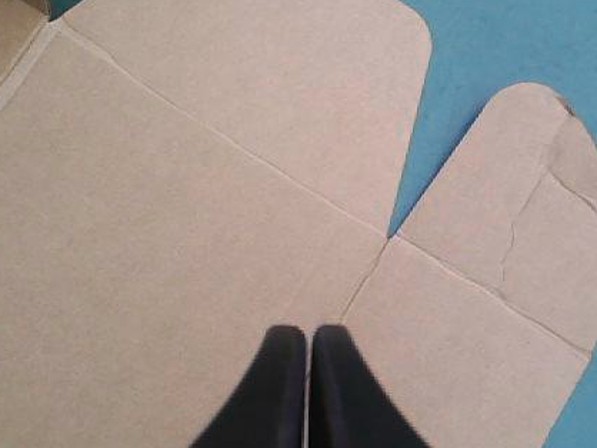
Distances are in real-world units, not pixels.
**How far apart, point to point, are the point at (149, 248) and the point at (336, 40)? Reply in plain English.**
The distance from the point at (149, 248) to the point at (336, 40) is 127 mm.

**How far from the camera would you say the point at (144, 351) is? Reply in plain English.**
The estimated depth of the point at (144, 351) from the camera is 304 mm.

**What depth does the camera see the point at (563, 79) at? Reply in plain English.**
The point at (563, 79) lies at roughly 325 mm from the camera.

**depth from camera for the point at (149, 248)
Reply in plain English.**
Seen from the camera, the point at (149, 248) lies at a depth of 308 mm.

**I'm checking: the point at (394, 420) further than 49 mm from the camera? Write 1 for yes and 0 for no.**
1

**What distance separates the point at (67, 417) from the camera? Reply in plain English.**
The point at (67, 417) has a depth from the camera of 300 mm.

**I want to know how far the point at (489, 268) is from the camera. Reply in plain English.**
The z-distance from the camera to the point at (489, 268) is 314 mm.

**distance camera the point at (336, 40)
Reply in plain English.**
Along the camera's viewing axis, the point at (336, 40) is 323 mm out.

